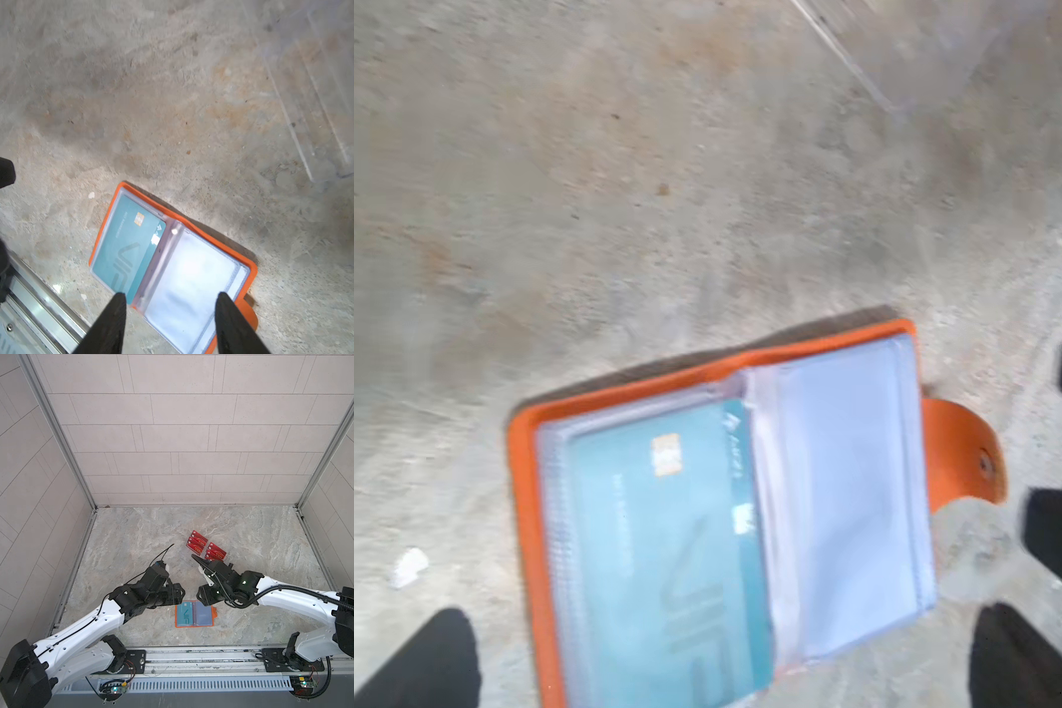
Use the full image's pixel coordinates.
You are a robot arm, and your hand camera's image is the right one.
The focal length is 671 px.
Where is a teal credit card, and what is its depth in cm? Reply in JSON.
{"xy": [678, 573], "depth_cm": 19.4}
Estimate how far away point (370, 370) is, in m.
0.169
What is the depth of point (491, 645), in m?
0.183
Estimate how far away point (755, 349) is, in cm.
22.4
